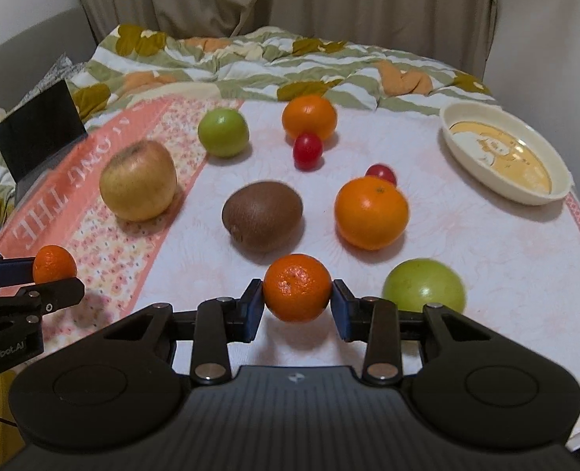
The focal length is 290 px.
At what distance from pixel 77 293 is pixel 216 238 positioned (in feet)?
0.39

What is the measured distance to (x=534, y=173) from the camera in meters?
0.28

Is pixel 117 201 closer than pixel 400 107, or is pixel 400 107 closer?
pixel 117 201

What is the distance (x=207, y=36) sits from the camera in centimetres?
115.8

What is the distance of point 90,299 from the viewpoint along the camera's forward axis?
19.3 cm

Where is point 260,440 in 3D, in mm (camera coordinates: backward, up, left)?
(-40, -34, 5)

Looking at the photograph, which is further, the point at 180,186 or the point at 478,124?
the point at 478,124

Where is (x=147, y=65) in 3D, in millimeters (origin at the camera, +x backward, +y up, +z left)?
(-836, 604, 520)

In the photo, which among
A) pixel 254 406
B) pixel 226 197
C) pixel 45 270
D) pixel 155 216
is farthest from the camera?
pixel 226 197

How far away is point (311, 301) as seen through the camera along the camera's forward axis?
127mm

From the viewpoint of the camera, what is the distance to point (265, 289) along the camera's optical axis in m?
0.13

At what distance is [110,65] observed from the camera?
838mm

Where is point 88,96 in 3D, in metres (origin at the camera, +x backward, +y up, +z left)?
(-0.744, 0.460, 0.695)

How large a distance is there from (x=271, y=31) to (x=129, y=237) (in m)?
1.27

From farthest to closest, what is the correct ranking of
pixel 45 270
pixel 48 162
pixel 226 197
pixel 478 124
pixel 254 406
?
pixel 48 162
pixel 478 124
pixel 226 197
pixel 45 270
pixel 254 406

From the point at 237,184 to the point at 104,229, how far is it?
138 millimetres

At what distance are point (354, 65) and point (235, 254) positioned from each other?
94.6 centimetres

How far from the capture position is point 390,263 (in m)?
0.22

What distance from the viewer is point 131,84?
2.543 feet

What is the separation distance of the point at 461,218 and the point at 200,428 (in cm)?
27.2

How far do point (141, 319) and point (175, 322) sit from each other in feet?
0.04

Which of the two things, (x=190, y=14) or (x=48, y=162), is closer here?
(x=48, y=162)

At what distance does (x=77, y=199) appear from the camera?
0.26 meters
